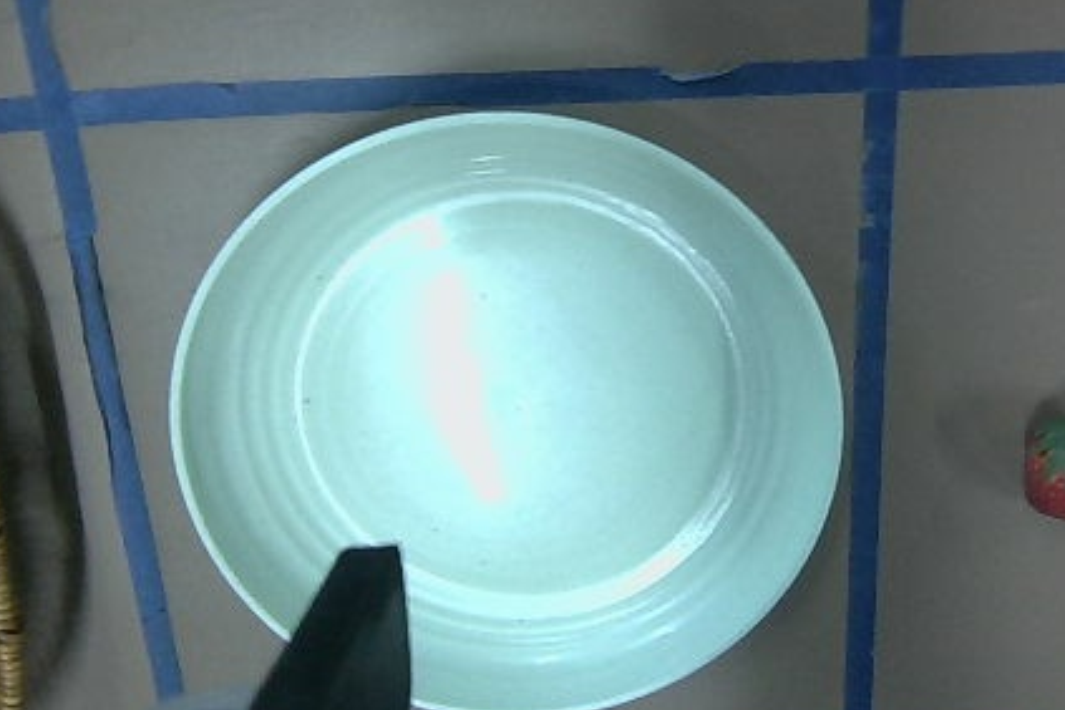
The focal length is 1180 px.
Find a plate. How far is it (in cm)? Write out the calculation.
Pixel: (509, 346)
Edge pixels: (215, 261), (803, 560)
Size in the image = √((803 − 215)² + (560 − 261)²) = 660 px
Physical size ≈ 19.5 cm
Depth = focal length × physical size ÷ size in the image = 1180 × 19.5 ÷ 660 = 34.9 cm
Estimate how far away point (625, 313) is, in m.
0.356
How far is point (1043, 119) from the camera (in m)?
0.346
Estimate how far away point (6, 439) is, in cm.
36.9
